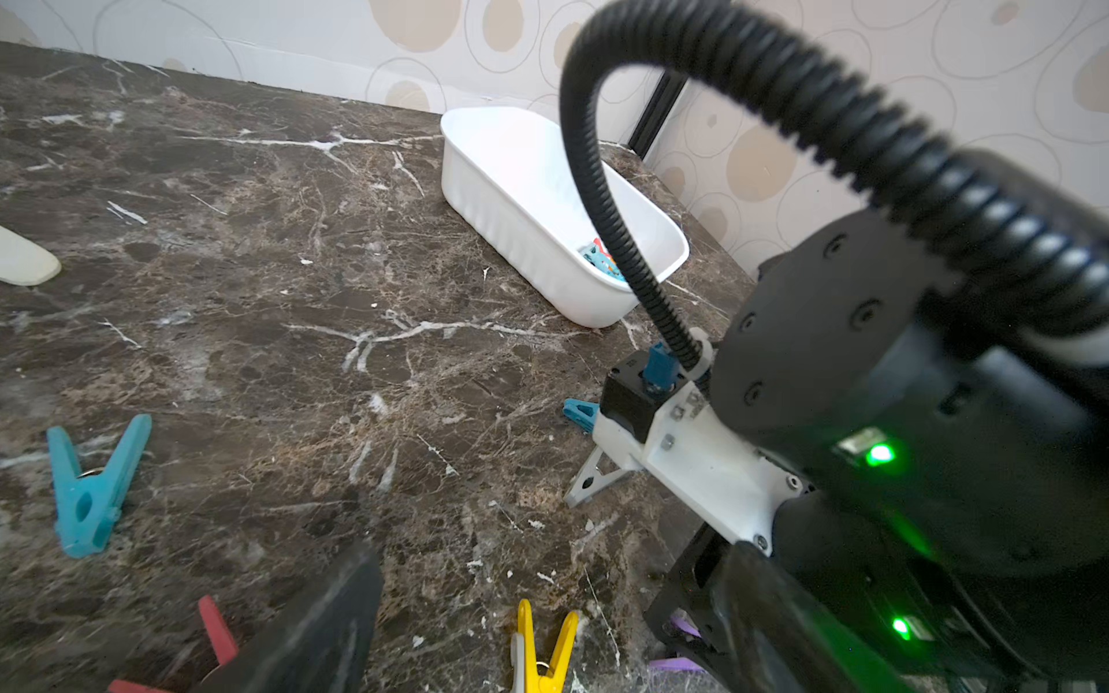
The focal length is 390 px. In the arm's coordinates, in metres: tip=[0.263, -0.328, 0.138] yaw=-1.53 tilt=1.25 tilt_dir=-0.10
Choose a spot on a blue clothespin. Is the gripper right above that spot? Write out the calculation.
Blue clothespin: at (90, 496)
Going straight down, the gripper lands at: (439, 646)
Error right in the picture ≈ -0.153 m
Error up in the picture ≈ 0.038 m
Picture right, in the arm's axes = (cos(yaw), sin(yaw)) = (cos(-1.53), sin(-1.53)) = (0.041, -0.999)
Picture up, in the arm's axes = (-sin(yaw), cos(yaw)) = (0.999, 0.041)
Move = error right × picture right + error up × picture up = -0.153 × (0.041, -0.999) + 0.038 × (0.999, 0.041) = (0.032, 0.154) m
Goal = tip + move = (0.263, -0.328) + (0.032, 0.154) = (0.295, -0.174) m
Length of the move = √(0.032² + 0.154²) = 0.157 m
Lined up (within 0.02 m)? 0.157 ≥ 0.02, so no
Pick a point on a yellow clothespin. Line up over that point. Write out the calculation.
Yellow clothespin: at (521, 658)
Going straight down, the gripper lands at: (439, 646)
Error right in the picture ≈ 0.036 m
Error up in the picture ≈ -0.003 m
Picture right, in the arm's axes = (cos(yaw), sin(yaw)) = (cos(-1.53), sin(-1.53)) = (0.041, -0.999)
Picture up, in the arm's axes = (-sin(yaw), cos(yaw)) = (0.999, 0.041)
Move = error right × picture right + error up × picture up = 0.036 × (0.041, -0.999) + (-0.003) × (0.999, 0.041) = (-0.002, -0.036) m
Goal = tip + move = (0.263, -0.328) + (-0.002, -0.036) = (0.261, -0.364) m
Length of the move = √((-0.002)² + (-0.036)²) = 0.036 m
Lined up already (within 0.02 m)? 0.036 ≥ 0.02, so no
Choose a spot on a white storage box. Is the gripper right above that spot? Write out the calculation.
White storage box: at (491, 179)
Going straight down, the gripper lands at: (439, 646)
Error right in the picture ≈ -0.026 m (as if seen from straight overhead; perspective puts the point's pixel right of the landing spot)
Error up in the picture ≈ 0.283 m
Picture right, in the arm's axes = (cos(yaw), sin(yaw)) = (cos(-1.53), sin(-1.53)) = (0.041, -0.999)
Picture up, in the arm's axes = (-sin(yaw), cos(yaw)) = (0.999, 0.041)
Move = error right × picture right + error up × picture up = -0.026 × (0.041, -0.999) + 0.283 × (0.999, 0.041) = (0.282, 0.038) m
Goal = tip + move = (0.263, -0.328) + (0.282, 0.038) = (0.545, -0.290) m
Length of the move = √(0.282² + 0.038²) = 0.285 m
Lined up (within 0.02 m)? 0.285 ≥ 0.02, so no
